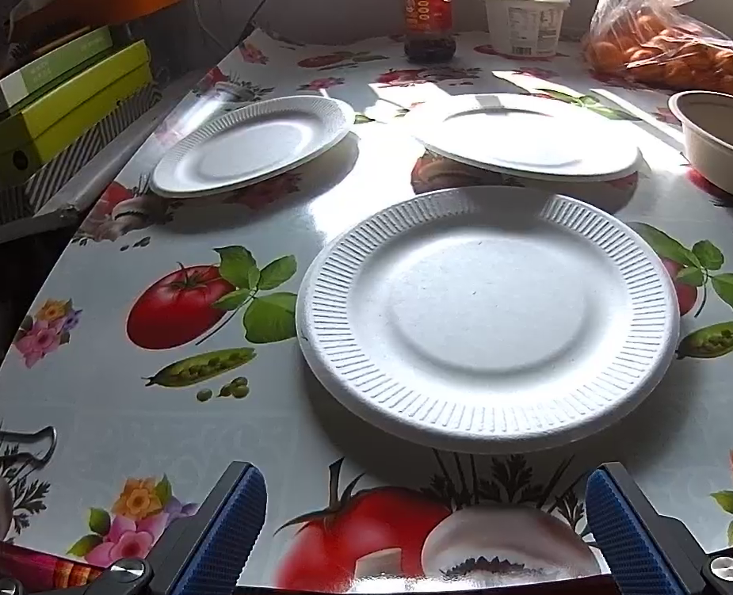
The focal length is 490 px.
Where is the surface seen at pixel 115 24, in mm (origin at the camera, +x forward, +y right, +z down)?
(568, -380, -407)

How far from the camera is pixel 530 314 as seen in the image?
8.41 inches

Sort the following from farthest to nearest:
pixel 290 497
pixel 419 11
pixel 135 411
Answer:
1. pixel 419 11
2. pixel 135 411
3. pixel 290 497

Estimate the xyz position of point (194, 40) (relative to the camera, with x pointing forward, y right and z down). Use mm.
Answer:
(738, -312, -456)

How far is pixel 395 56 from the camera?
609 millimetres

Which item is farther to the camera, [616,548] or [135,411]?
[135,411]

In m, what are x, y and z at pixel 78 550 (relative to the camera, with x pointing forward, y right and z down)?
(0.155, -0.123, 0.099)

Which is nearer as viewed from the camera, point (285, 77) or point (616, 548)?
point (616, 548)

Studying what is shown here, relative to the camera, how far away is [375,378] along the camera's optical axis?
190 mm

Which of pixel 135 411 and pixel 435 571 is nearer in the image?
pixel 435 571

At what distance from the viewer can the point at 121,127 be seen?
574 millimetres

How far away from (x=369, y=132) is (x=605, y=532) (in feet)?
1.199

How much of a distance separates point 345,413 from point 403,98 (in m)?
0.360

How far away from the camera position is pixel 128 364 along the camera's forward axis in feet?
0.766

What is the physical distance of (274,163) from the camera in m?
0.362

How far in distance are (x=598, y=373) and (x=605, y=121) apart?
0.280 meters

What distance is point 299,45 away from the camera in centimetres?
71.6

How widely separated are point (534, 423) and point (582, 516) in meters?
0.038

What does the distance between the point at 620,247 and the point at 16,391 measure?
0.349 m

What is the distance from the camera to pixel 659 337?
17.5cm

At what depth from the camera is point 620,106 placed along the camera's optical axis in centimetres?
40.7

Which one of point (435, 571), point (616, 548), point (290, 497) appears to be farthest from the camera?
point (290, 497)

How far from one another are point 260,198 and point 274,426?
194 millimetres
